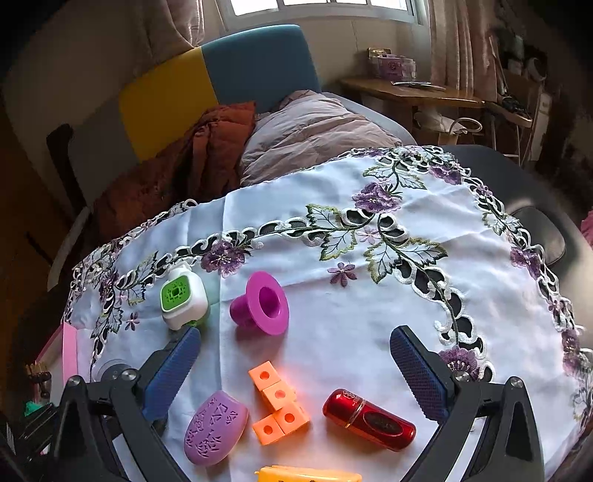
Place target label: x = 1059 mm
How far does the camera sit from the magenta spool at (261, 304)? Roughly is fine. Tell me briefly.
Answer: Estimated at 8 inches.
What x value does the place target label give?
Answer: The label gives an x value of 1059 mm.
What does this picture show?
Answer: A gripper's two fingers reach over a table with a floral embroidered white cloth and several small colourful objects, with a chair and a window behind.
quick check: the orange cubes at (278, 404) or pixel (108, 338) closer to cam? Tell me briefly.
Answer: The orange cubes at (278, 404) is nearer the lens.
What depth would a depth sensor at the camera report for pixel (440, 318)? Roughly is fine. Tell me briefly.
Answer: It's about 7 inches away.
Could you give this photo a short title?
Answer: Small objects on an embroidered tablecloth
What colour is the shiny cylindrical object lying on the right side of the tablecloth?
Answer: It is a shiny red.
